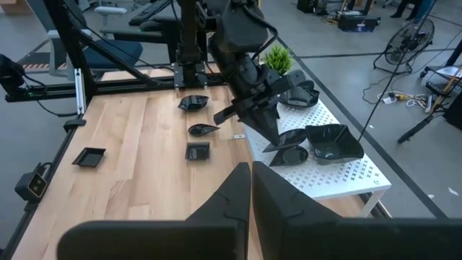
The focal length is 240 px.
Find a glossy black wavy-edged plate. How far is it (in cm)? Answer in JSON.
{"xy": [193, 103], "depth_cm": 76.8}
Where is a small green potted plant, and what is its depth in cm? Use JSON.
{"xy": [278, 60], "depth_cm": 81.0}
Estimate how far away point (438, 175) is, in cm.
174.8
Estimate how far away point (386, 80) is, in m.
2.794
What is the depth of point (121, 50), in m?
1.305
